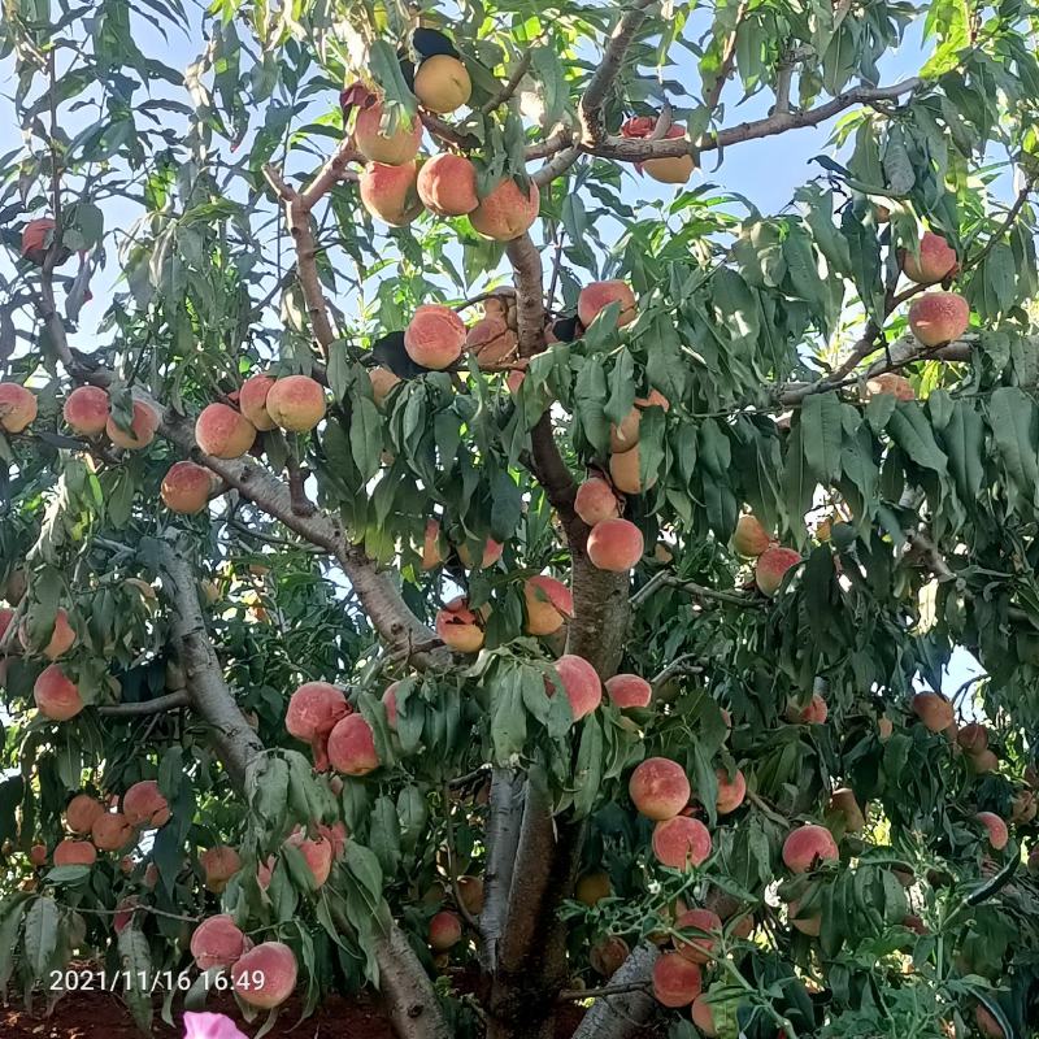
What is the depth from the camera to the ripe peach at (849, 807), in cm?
256.1
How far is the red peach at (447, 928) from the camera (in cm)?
257.4
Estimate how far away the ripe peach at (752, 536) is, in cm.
238.7
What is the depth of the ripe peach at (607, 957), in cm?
261.1
